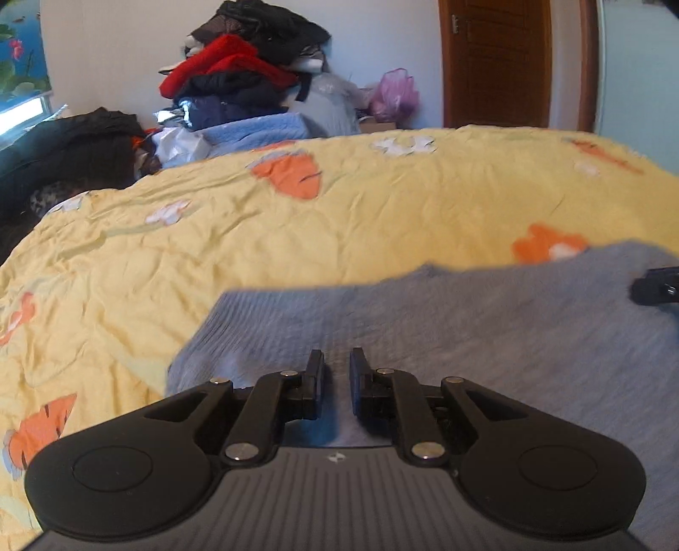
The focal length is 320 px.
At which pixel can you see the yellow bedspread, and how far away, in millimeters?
[297, 237], 268 millimeters

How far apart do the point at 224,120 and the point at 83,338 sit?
1315mm

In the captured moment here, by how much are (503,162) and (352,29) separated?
190.8 cm

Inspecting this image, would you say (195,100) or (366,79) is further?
(366,79)

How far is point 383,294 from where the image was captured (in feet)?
0.634

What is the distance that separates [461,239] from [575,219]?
0.471 ft

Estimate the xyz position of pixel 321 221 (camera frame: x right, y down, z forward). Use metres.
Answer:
(-0.013, -0.055, 0.286)

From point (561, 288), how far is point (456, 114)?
7.152 ft

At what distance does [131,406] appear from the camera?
0.149 meters

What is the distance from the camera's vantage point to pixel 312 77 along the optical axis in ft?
4.811

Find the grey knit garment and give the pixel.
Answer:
[446, 322]

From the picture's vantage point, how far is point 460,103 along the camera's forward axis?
6.018 feet

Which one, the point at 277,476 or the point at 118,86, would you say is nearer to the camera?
the point at 277,476

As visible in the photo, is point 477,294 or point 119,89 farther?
point 119,89

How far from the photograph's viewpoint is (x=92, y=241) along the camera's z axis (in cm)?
30.6

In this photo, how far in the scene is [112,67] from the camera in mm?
1576

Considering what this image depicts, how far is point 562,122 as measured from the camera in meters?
1.705

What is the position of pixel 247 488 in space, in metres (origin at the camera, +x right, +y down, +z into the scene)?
(-0.016, 0.038, 0.048)

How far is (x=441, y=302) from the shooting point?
0.600ft
